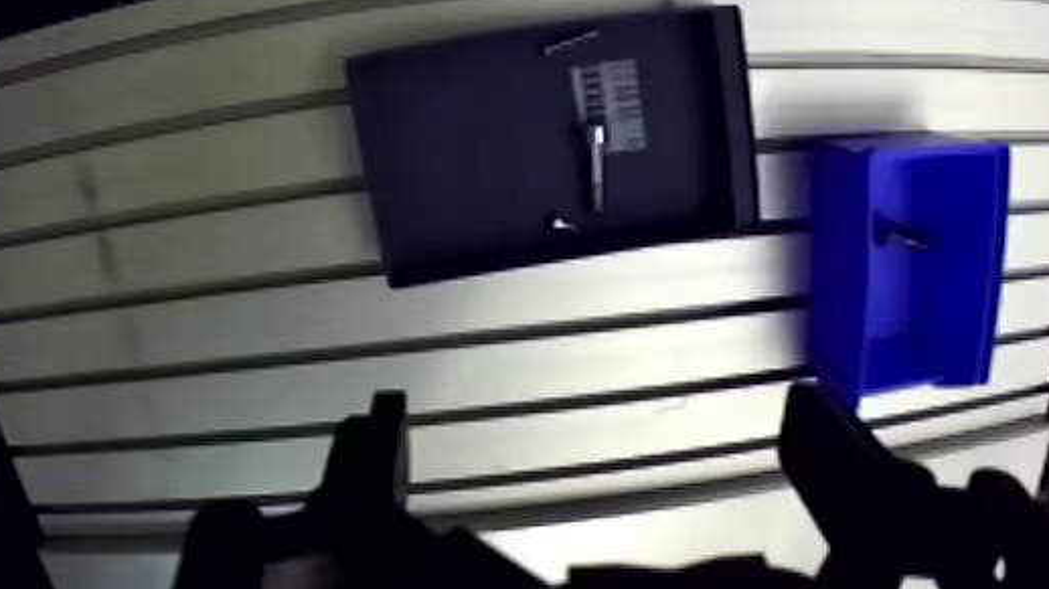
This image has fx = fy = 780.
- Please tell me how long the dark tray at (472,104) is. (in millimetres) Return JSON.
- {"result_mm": 208}
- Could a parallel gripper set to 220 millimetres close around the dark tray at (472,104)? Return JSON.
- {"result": true}
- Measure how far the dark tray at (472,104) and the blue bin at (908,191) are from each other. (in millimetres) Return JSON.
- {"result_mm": 281}
